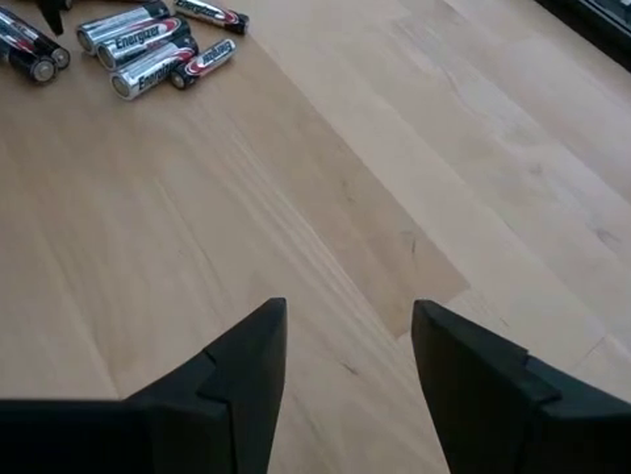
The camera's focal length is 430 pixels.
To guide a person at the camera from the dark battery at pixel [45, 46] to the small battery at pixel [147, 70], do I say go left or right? Right.
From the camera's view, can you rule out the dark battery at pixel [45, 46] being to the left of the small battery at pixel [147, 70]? No.
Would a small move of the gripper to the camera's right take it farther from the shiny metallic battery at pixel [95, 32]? Yes.
